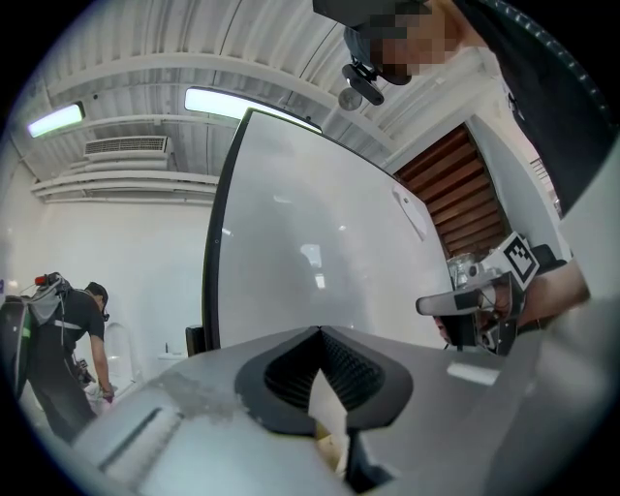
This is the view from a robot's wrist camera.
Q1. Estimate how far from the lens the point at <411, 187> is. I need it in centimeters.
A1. Maybe 202.8 centimeters.

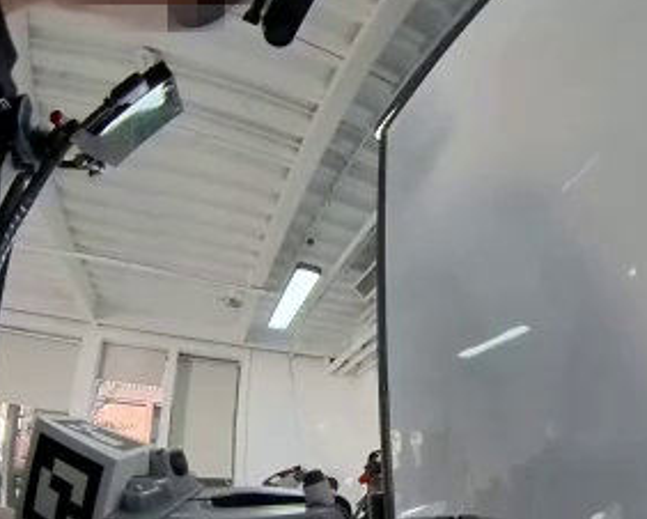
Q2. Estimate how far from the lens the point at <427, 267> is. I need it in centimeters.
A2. Maybe 35.1 centimeters.

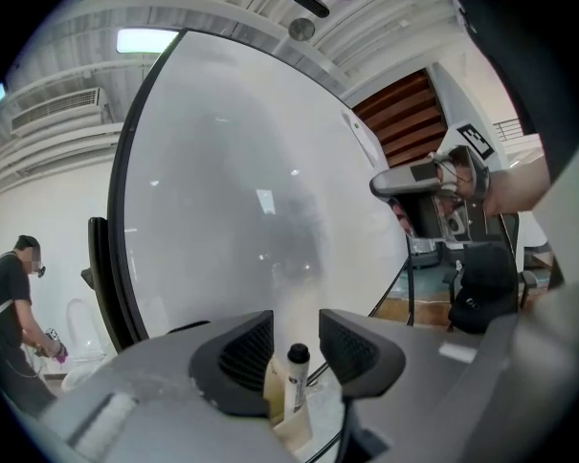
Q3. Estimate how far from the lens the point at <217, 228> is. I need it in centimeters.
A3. Maybe 16.5 centimeters.

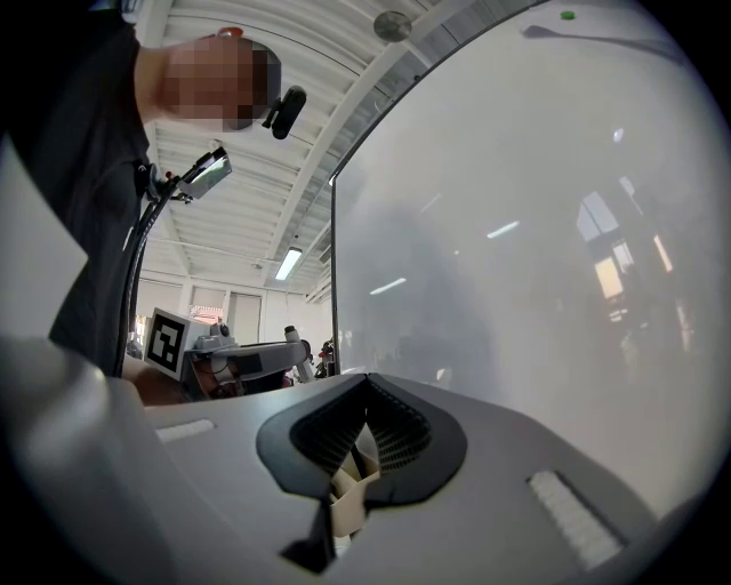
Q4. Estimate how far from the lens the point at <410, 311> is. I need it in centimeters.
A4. Maybe 22.0 centimeters.

